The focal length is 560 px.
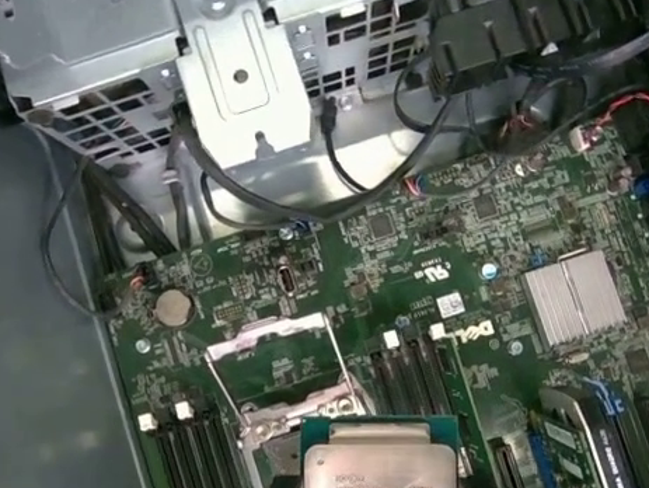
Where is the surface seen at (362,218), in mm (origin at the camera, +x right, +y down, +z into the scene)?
(21, -14, 312)

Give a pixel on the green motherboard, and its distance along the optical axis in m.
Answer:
[502,218], 0.307 m

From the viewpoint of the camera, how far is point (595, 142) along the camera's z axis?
30.9 cm

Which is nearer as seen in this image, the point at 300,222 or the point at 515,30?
the point at 515,30

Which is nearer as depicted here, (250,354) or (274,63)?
(274,63)

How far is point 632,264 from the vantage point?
29.9cm

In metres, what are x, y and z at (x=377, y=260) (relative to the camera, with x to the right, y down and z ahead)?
(0.030, 0.009, 0.308)

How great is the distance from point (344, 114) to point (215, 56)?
109mm

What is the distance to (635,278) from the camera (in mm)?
298

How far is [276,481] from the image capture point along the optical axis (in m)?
0.145

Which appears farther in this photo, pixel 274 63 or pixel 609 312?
pixel 609 312

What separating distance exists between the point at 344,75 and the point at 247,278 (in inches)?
4.88

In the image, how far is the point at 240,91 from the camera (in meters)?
0.238

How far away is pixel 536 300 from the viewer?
288 millimetres

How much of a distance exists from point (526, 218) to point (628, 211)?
0.187ft

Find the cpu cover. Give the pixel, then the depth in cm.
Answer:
(303, 324), 30.5 cm

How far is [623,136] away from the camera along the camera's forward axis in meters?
0.304

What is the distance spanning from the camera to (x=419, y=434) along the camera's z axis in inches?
6.07

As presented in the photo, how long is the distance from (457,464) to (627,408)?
19.0cm
